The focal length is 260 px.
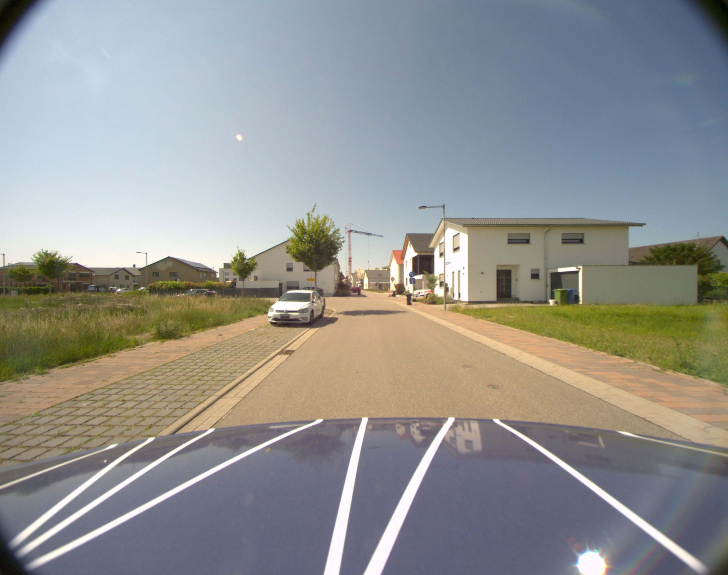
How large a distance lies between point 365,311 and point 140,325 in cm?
1188

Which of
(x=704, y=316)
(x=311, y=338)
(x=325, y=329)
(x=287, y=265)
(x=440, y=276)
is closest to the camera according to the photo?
(x=311, y=338)

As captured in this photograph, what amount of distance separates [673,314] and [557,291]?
4.99 metres

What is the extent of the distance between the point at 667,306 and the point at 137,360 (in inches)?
1016

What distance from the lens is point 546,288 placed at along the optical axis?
1857 centimetres

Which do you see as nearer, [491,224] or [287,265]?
[491,224]

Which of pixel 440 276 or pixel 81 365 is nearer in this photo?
pixel 81 365

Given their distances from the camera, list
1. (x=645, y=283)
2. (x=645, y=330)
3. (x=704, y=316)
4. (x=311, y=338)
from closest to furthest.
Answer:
(x=311, y=338), (x=645, y=330), (x=704, y=316), (x=645, y=283)

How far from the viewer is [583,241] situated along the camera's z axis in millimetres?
18745

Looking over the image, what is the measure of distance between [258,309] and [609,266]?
24623mm

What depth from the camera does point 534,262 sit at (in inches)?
735

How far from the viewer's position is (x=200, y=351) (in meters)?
6.72

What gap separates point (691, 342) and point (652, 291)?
224 inches

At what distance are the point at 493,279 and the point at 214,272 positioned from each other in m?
82.4

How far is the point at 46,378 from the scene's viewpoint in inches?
181

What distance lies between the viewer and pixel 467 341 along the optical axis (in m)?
7.50

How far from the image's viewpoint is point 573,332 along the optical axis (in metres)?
8.35

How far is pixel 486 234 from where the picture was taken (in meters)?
18.6

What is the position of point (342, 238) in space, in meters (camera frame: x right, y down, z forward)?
(-1.50, -3.35, 16.63)

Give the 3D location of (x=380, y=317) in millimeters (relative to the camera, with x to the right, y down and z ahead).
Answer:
(848, 1493, 14314)

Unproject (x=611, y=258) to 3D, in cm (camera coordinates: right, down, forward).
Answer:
(1801, -235, 1868)

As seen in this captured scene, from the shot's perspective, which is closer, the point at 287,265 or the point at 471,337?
the point at 471,337

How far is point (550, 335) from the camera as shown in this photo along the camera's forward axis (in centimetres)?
790
